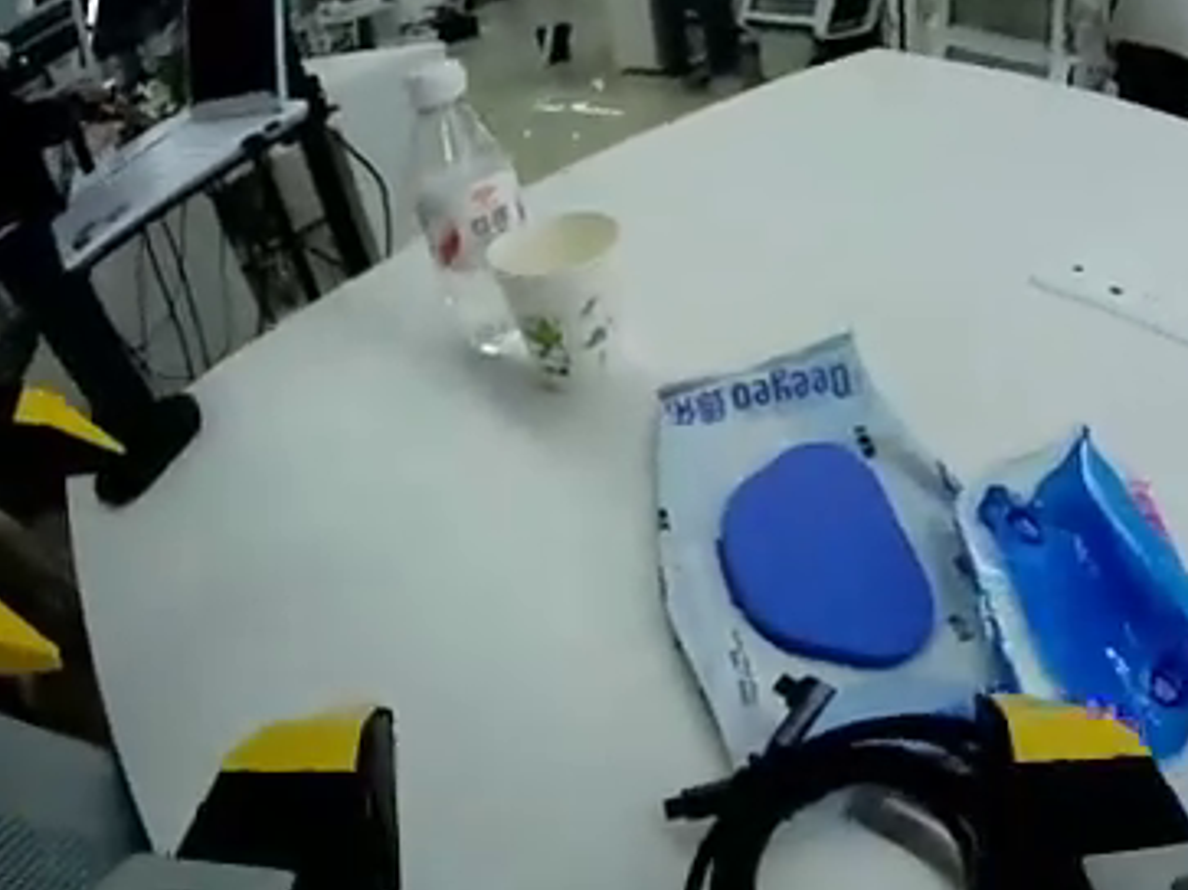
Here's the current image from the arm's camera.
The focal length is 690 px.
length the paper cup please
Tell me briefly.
9.2 cm or so.
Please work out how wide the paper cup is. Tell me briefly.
Close to 5.2 cm.
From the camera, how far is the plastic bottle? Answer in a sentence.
It's 34.7 cm away.
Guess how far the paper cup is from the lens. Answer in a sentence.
The camera is 33.8 cm from the paper cup.
